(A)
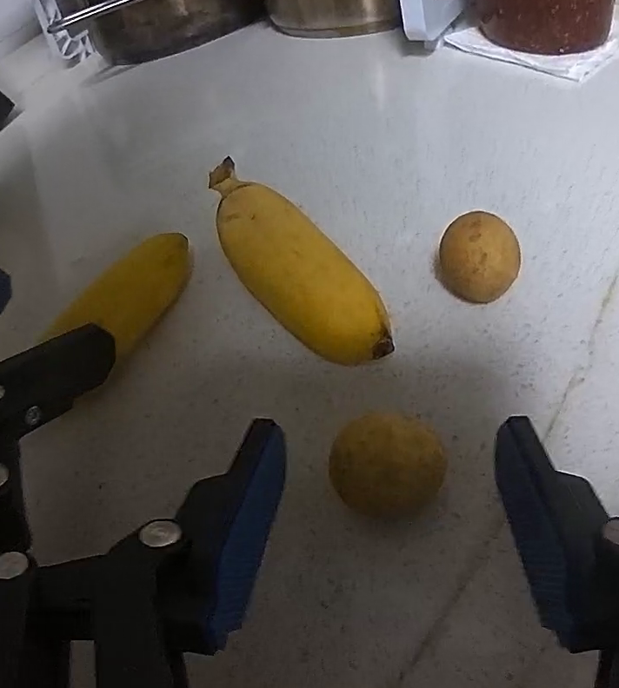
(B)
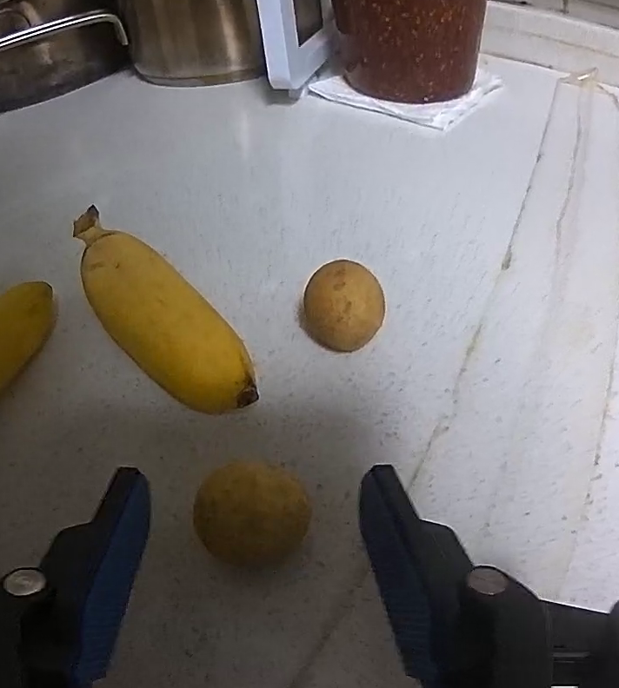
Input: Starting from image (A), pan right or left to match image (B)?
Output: Right.
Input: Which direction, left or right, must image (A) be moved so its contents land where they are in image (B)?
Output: Left.
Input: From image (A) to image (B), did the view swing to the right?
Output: Yes.
